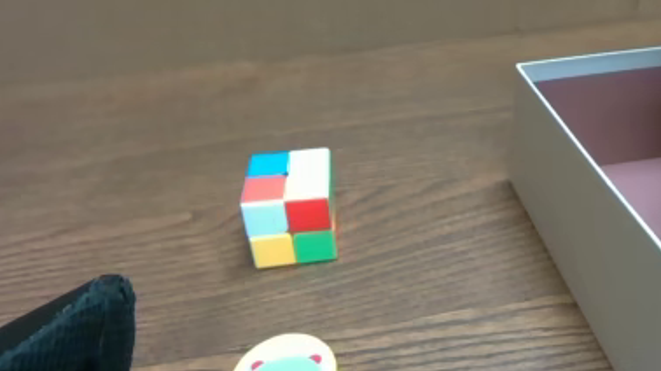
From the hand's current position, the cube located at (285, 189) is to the left.
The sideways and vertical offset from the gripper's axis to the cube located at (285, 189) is 7 cm left and 11 cm down.
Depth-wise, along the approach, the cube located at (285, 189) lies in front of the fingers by 20 cm.
